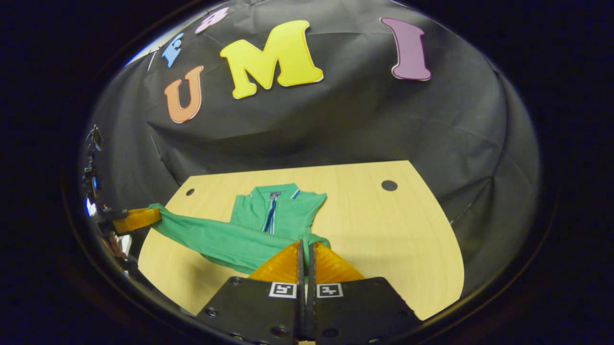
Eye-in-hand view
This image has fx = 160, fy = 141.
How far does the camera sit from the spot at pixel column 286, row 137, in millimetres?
about 559 millimetres
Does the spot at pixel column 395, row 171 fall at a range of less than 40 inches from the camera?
yes
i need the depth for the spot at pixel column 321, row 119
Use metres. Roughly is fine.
about 0.49 metres
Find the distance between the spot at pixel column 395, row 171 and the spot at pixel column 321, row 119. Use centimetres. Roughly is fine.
about 35 centimetres
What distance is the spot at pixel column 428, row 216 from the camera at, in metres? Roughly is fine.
about 0.32 metres
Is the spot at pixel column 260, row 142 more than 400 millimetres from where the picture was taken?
yes
